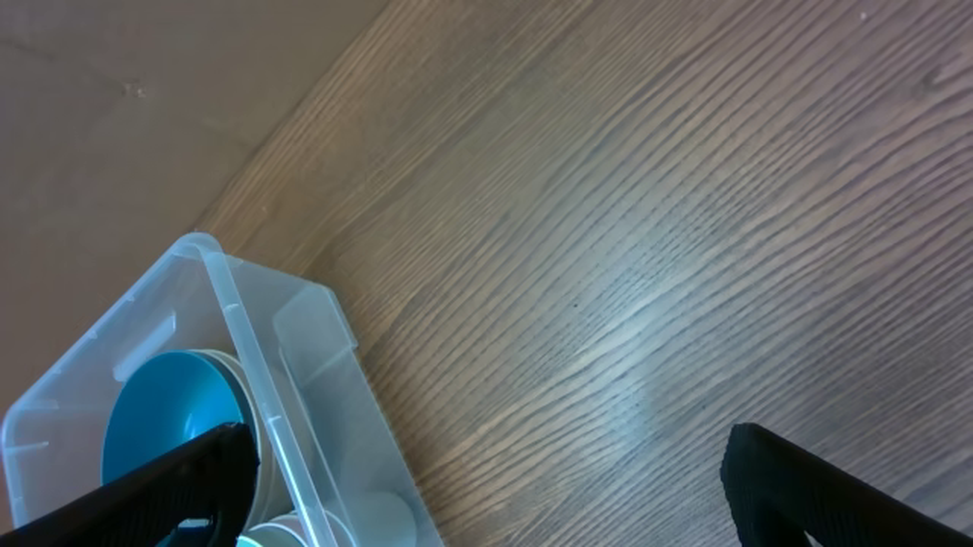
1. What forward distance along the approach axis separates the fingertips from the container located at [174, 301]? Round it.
approx. 27 centimeters
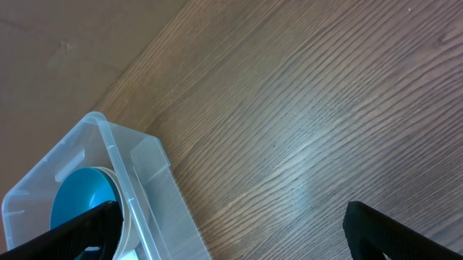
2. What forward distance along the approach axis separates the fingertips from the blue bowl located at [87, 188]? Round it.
approx. 27 centimeters
